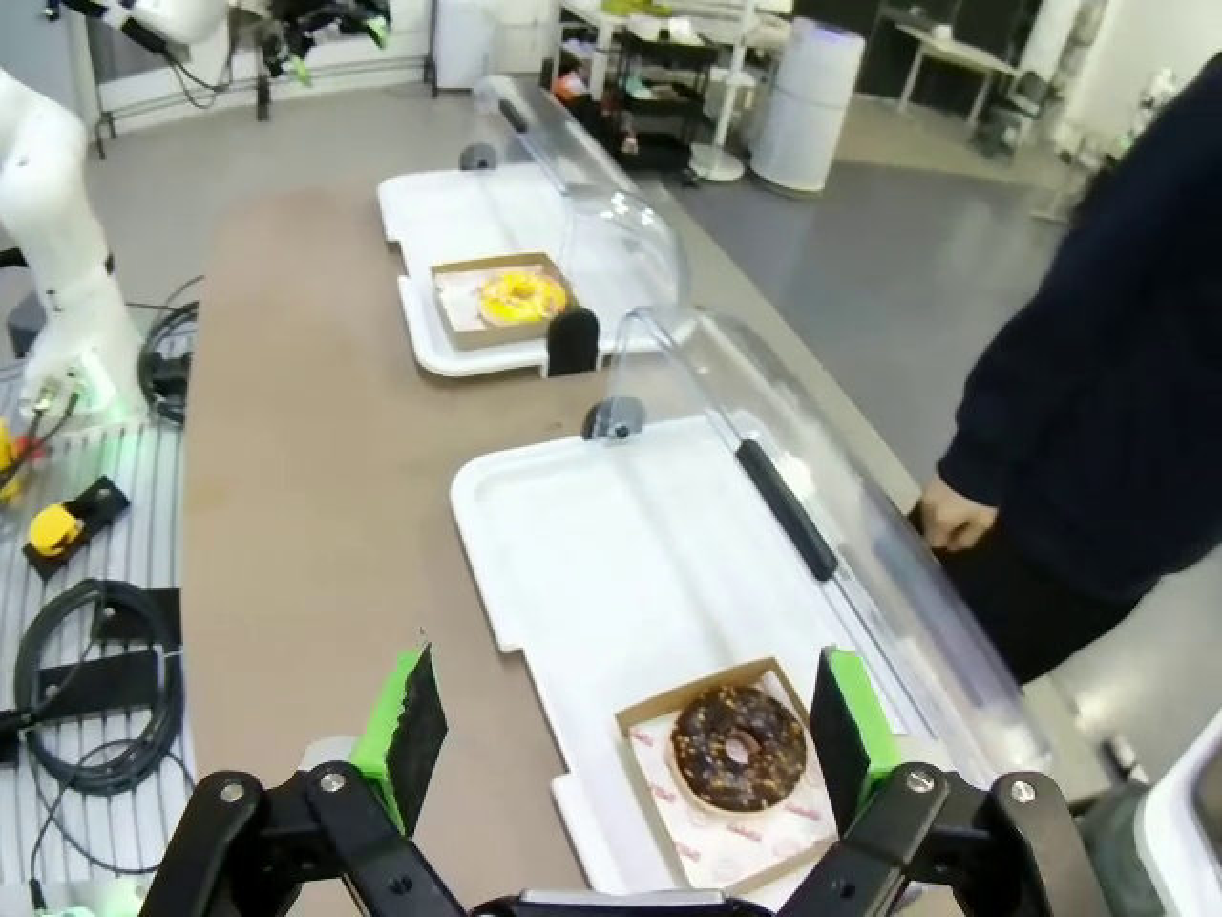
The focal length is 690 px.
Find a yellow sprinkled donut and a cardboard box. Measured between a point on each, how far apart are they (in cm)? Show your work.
Yellow sprinkled donut: pixel (520, 297), depth: about 73.4 cm
Cardboard box: pixel (715, 849), depth: about 40.3 cm
Difference in the image plane: about 47.0 cm
Depth difference = 73.4 - 40.3 = 33.1 cm
Straight-line distance = sqrt(difference in the image plane^2 + depth difference^2) = sqrt(47.0^2 + 33.1^2) = 57.5 cm
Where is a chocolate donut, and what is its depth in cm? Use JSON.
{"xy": [736, 740], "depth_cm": 43.5}
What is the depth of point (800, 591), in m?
0.555
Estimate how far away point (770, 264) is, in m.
2.702
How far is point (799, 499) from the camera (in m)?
0.389
